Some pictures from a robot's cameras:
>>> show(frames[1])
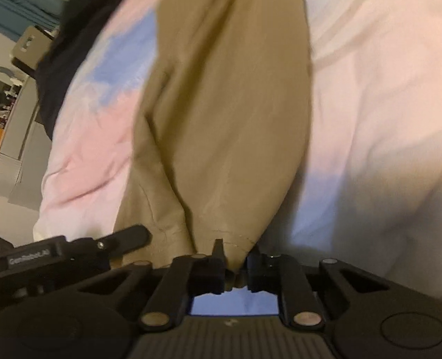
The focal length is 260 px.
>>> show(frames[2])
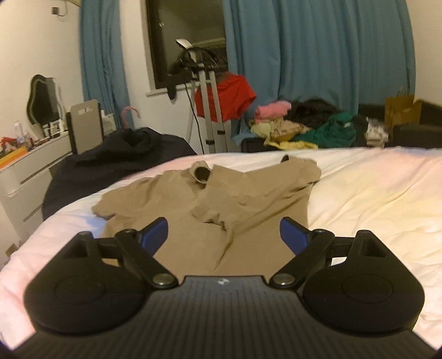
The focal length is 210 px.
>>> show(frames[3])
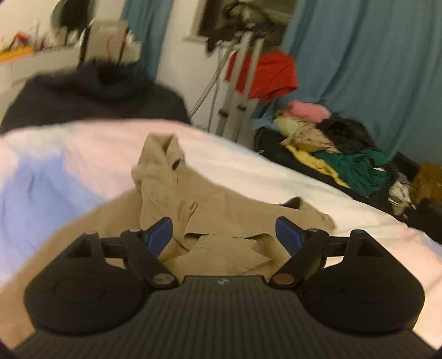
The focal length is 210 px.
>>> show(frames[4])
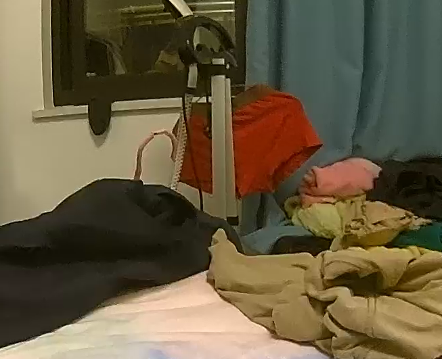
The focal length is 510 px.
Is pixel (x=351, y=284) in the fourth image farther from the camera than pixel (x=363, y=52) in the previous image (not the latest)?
No
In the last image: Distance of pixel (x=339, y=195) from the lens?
54 inches
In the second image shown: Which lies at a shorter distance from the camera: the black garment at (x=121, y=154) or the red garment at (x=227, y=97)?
The black garment
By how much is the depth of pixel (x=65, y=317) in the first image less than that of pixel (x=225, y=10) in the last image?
66 inches
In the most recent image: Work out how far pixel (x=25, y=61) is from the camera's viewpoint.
70 inches
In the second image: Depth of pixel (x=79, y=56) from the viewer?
58 inches
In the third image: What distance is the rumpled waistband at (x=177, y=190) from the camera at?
8 inches
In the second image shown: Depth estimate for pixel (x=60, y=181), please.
17 inches
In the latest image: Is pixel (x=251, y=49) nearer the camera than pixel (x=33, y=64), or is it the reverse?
Pixel (x=251, y=49)
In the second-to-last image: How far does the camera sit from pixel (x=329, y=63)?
32 inches
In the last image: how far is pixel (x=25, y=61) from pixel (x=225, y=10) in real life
30 inches
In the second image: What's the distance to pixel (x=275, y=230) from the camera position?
11 inches
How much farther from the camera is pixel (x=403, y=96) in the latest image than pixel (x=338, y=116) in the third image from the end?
18 inches
